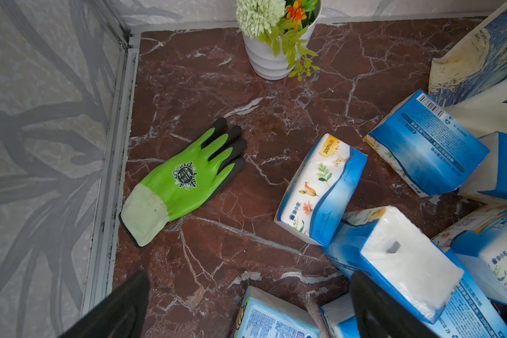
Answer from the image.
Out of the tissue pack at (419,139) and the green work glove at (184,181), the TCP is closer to the green work glove.
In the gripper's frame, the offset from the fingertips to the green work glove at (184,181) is 11.2 cm to the left, 8.2 cm down and 22.8 cm forward.
